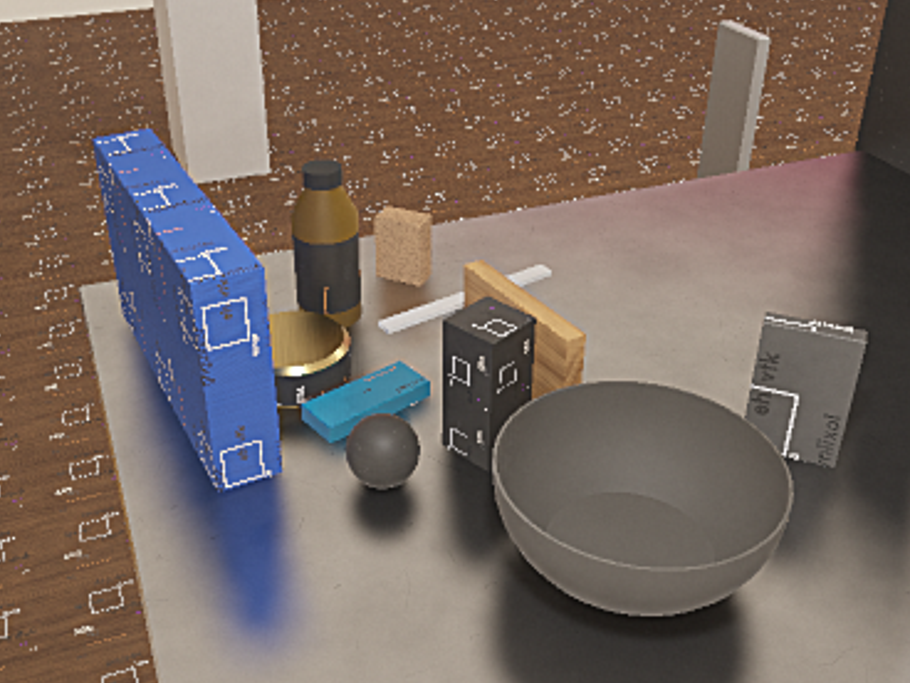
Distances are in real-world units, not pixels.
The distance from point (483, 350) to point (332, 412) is 133 mm.
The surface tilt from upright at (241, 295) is 0°.
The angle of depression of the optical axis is 33°.
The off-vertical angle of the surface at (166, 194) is 90°.
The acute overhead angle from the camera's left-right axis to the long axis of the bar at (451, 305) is 36°.
